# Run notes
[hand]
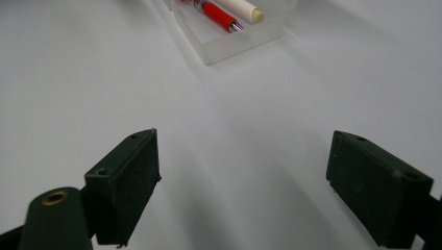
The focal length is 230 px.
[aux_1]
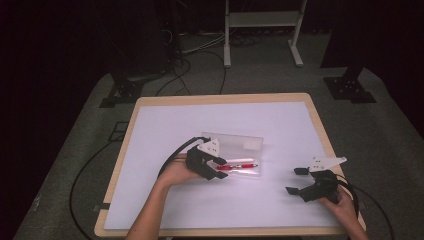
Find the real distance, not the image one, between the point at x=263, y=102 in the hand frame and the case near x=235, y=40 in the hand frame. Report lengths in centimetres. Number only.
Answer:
5.4
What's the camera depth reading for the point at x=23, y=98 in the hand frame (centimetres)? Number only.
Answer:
17.5
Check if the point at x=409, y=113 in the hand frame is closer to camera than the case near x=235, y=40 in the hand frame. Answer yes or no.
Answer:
yes
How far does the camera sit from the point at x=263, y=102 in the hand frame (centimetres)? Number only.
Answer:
14.7
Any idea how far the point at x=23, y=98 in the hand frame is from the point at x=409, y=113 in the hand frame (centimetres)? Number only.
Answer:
26.8
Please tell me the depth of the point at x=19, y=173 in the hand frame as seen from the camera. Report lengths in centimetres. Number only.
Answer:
13.8
